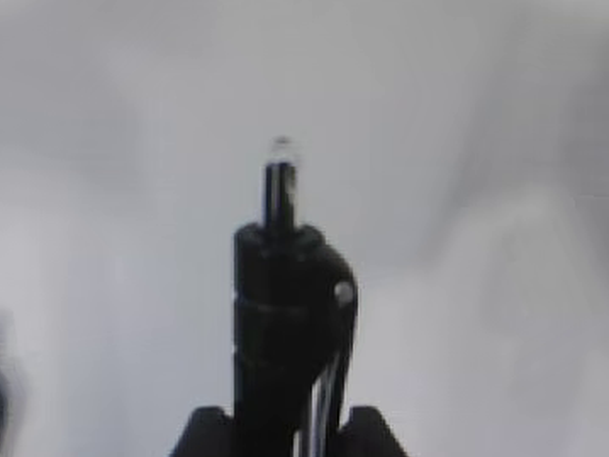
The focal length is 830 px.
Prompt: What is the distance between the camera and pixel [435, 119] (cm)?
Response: Roughly 17.2 cm

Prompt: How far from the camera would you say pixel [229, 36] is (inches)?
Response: Roughly 6.7 in

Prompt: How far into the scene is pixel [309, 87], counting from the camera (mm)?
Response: Roughly 172 mm

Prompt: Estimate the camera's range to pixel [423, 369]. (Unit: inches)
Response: Roughly 7.1 in

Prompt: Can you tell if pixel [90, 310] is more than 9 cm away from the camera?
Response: Yes

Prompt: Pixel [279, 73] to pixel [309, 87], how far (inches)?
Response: Roughly 0.3 in

